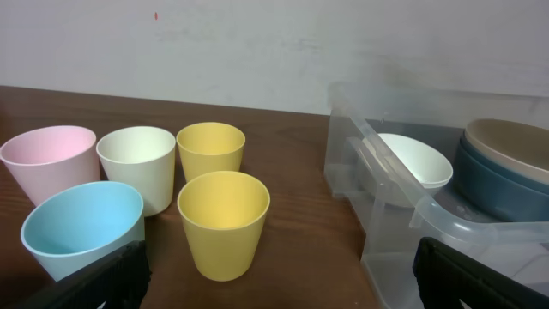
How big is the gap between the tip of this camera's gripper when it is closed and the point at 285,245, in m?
0.220

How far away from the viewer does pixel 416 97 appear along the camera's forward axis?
387mm

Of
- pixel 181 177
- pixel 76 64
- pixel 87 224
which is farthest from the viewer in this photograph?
pixel 76 64

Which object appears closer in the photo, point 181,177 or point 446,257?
point 446,257

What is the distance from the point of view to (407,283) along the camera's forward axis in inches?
8.67

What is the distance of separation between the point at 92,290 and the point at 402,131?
16.62 inches

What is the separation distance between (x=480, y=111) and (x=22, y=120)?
28.88 inches

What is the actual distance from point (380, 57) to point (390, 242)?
1.401 feet

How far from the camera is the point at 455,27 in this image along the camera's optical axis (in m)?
0.523

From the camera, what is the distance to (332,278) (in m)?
0.277

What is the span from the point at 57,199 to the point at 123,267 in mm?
188

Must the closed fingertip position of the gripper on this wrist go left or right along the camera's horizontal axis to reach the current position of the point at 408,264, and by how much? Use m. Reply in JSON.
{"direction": "right", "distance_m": 0.103}

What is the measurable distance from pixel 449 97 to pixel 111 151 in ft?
1.452

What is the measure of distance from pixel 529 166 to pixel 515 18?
0.375 meters

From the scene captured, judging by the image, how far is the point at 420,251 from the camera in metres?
0.092

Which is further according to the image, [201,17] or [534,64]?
[534,64]

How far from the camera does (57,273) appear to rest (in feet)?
0.608

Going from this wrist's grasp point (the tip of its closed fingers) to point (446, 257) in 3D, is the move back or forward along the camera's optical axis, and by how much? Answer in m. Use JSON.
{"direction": "back", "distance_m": 0.017}

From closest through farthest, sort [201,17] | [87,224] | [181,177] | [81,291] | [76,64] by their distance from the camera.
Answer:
[81,291], [87,224], [181,177], [201,17], [76,64]

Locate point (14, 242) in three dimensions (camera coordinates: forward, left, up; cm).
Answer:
(27.3, 26.0, -8.6)

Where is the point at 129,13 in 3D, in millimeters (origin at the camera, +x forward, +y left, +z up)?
(504, 269, 259)

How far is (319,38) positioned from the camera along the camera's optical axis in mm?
531

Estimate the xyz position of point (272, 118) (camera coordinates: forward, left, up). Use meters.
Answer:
(0.574, 0.009, 0.075)

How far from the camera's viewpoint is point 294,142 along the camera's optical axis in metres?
0.501

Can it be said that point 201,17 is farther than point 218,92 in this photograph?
No

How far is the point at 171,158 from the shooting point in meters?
0.297

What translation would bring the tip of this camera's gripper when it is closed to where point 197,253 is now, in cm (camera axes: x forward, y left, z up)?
(14.3, 6.7, -5.1)
